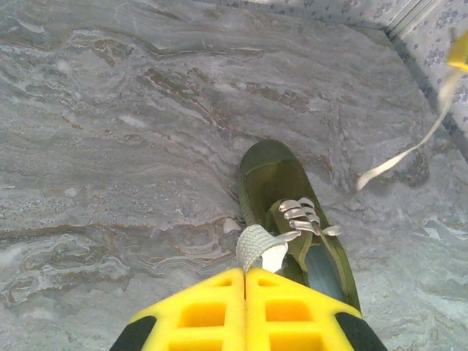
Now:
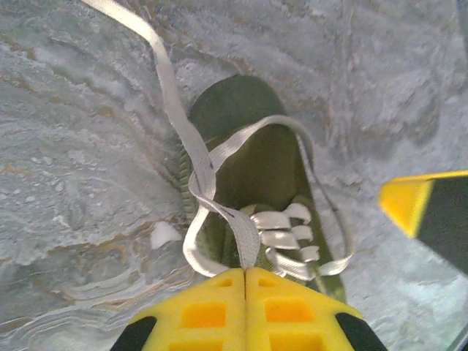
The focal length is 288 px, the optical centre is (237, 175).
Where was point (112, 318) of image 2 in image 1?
[203, 268]
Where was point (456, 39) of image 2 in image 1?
[431, 117]
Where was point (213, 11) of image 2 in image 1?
[250, 114]
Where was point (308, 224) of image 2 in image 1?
[313, 208]
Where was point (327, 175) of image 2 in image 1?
[335, 202]
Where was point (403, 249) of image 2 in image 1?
[416, 264]
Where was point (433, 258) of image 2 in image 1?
[453, 278]
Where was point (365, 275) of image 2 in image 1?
[381, 278]
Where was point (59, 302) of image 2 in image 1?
[178, 252]
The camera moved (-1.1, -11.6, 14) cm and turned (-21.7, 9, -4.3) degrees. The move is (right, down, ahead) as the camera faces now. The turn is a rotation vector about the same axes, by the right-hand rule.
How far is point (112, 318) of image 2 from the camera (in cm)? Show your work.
Match in image 1: (203, 268)
Lens distortion: small
With the camera's turn undone = (203, 268) rotated by (21.7, -9, 4.3) degrees = (155, 152)
Parallax in y = 152 − 318 = -166 px
Pixels from centre = 152 − 175 = -23 px
Depth = (focal length × move down − pixels from centre × move ahead) ÷ parallax = (288 × (-11.6) − (-23) × 14) ÷ (-166) = (-3340.8 − (-322)) ÷ (-166) = -3018.8 ÷ (-166) = 18.2 cm
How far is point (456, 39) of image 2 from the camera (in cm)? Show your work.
Match in image 1: (431, 117)
Lens distortion: small
With the camera's turn undone = (431, 117) rotated by (21.7, -9, 4.3) degrees = (401, 15)
Parallax in x = 401 − 456 = -55 px
Pixels from centre = 401 − 237 = 164 px
Depth = (focal length × move right − pixels from centre × move ahead) ÷ parallax = (288 × (-1.1) − 164 × 14) ÷ (-55) = (-316.8 − 2296) ÷ (-55) = -2612.8 ÷ (-55) = 47.5 cm
